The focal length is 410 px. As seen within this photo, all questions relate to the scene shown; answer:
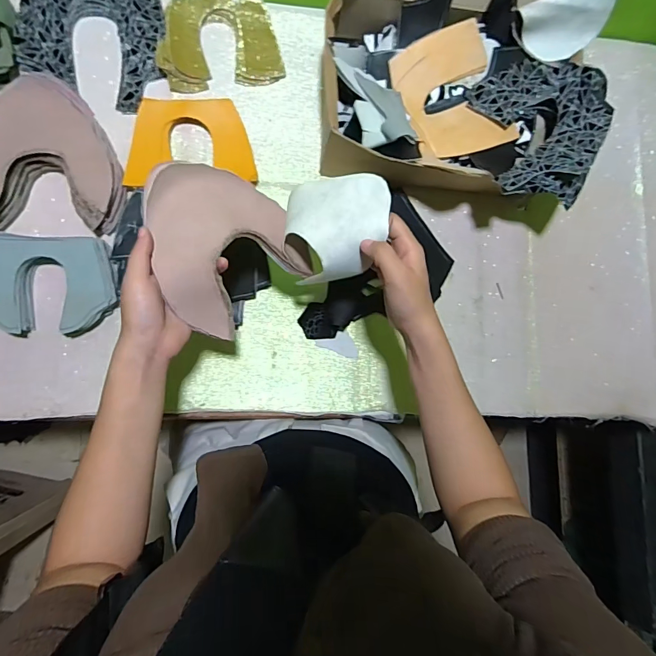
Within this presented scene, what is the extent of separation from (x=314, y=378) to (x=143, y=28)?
52.9cm

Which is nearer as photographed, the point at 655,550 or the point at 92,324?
the point at 92,324

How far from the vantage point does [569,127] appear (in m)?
0.509

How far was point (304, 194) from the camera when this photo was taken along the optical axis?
16.16 inches

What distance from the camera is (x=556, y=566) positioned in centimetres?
29.1

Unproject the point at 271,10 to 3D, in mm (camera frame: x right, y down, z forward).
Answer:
(-82, -459, 589)

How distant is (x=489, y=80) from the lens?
0.533 m

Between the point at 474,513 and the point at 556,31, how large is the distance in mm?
589

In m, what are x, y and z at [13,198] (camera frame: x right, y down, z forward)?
(-0.392, -0.161, 0.507)

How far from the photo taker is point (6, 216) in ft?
1.660

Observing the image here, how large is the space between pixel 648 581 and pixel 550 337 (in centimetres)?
46.8

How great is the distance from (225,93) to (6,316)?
0.410m

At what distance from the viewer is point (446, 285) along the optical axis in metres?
0.596

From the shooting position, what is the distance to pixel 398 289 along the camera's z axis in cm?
36.2

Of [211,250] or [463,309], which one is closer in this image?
[211,250]

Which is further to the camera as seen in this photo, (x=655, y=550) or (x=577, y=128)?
(x=655, y=550)

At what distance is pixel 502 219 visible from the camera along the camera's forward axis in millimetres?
612

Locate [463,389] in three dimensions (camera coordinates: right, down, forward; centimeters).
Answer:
(13.1, 6.0, 39.5)

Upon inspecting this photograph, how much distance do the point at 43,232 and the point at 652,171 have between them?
0.905 meters

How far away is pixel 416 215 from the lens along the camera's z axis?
595mm

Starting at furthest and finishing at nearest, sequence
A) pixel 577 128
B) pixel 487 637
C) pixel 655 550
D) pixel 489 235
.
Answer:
pixel 655 550 > pixel 489 235 > pixel 577 128 > pixel 487 637

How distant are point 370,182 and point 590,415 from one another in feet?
1.631

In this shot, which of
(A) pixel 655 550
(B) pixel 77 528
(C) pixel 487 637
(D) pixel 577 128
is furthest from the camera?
(A) pixel 655 550
